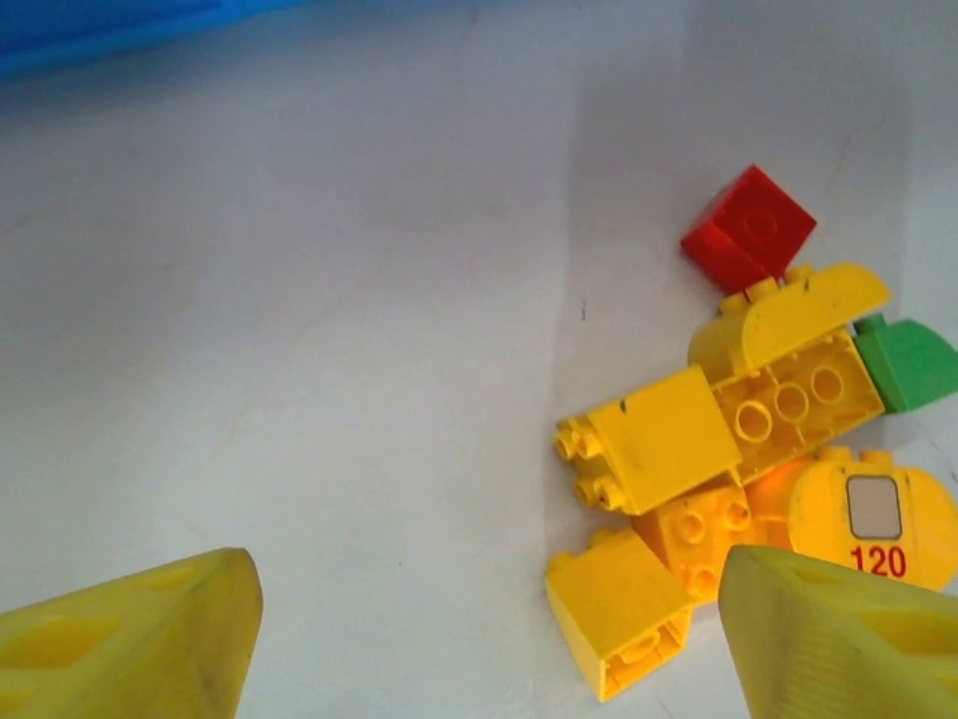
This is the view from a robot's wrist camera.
**Question:** Please report the up or down distance, in the wrist camera image, between the gripper's pointing line and the yellow brick at (620,607).
**Answer:** 6.2 cm down.

**Question:** What direction, left or right, puts the gripper in line with the yellow brick at (620,607)?
**Answer:** Right.

**Question:** Along the viewing direction, how far away is the yellow brick at (620,607)?
**Answer:** Roughly 16.4 cm.

